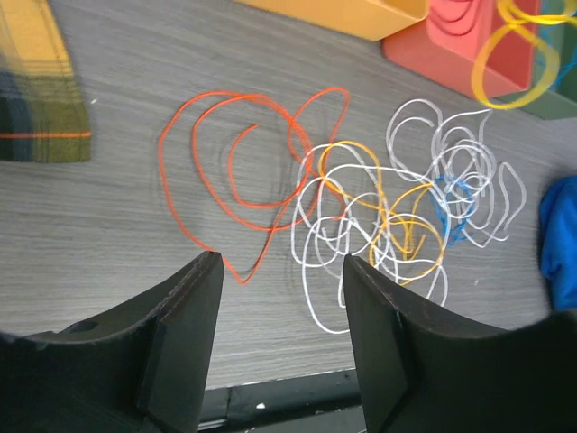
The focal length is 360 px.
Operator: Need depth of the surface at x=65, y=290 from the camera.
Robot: About 9.4 in from the camera.
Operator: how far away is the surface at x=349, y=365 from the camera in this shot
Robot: Looks like 14.7 in.
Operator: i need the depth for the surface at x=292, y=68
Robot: I'd say 12.5 in.
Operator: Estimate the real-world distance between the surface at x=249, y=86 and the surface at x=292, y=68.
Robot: Approximately 1.9 in.
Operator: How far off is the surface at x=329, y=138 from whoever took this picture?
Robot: Maybe 13.5 in.
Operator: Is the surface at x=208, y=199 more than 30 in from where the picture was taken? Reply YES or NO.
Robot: NO
